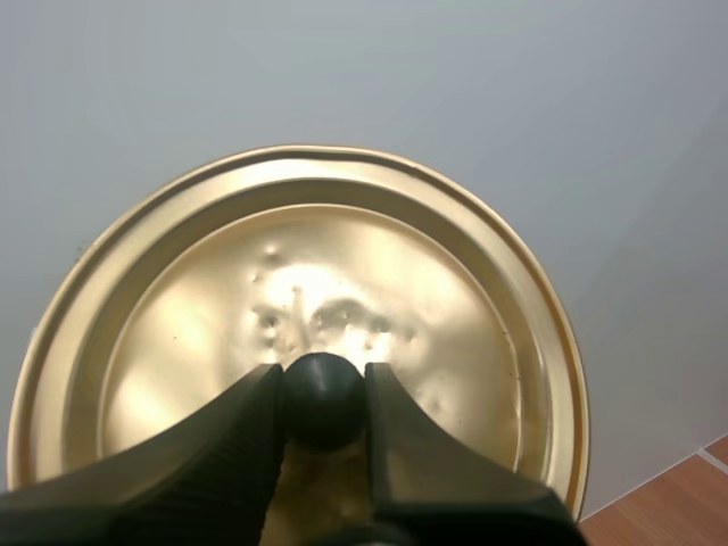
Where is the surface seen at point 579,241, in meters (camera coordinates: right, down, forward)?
(0.188, -0.027, 0.399)

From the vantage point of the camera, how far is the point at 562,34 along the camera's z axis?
329 mm

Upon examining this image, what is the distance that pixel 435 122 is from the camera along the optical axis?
32.0 centimetres

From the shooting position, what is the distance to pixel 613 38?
344mm

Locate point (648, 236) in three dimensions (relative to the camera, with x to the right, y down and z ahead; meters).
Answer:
(0.268, -0.035, 0.425)

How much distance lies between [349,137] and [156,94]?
121mm

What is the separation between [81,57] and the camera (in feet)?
0.800

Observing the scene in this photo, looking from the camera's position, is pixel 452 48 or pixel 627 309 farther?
pixel 627 309

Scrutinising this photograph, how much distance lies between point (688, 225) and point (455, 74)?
0.301 meters

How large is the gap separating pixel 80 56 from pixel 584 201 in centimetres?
38.1

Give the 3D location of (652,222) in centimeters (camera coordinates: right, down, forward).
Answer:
(26.8, -4.7, 42.0)

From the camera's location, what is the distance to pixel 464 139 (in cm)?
33.1

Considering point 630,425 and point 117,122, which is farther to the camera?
point 630,425

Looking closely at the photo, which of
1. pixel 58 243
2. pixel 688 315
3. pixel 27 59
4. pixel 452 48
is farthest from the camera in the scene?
pixel 688 315

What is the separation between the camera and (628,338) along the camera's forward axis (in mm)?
463

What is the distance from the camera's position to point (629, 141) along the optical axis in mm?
381

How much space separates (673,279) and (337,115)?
1.281 feet

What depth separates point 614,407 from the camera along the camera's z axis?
1.618 feet

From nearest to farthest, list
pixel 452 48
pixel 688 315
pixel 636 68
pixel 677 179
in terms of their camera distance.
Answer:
1. pixel 452 48
2. pixel 636 68
3. pixel 677 179
4. pixel 688 315

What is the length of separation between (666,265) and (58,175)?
0.521m

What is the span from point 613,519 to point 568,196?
417 mm

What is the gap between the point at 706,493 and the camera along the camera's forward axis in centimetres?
52.8

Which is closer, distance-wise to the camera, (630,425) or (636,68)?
(636,68)
